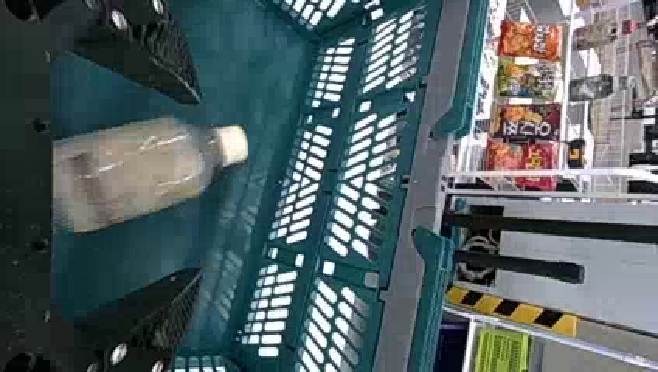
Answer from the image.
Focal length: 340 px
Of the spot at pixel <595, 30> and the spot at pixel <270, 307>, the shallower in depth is the spot at pixel <270, 307>.
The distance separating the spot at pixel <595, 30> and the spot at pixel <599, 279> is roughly 45.0 in.
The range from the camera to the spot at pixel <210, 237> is 14.8 in.
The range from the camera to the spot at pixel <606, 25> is 37.3 in.
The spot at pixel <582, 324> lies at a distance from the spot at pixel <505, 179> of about 35.8 in.
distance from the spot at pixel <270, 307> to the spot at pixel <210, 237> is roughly 4.0 in
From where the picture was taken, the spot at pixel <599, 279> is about 60.1 in away.
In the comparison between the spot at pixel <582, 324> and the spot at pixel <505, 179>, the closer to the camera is the spot at pixel <505, 179>.
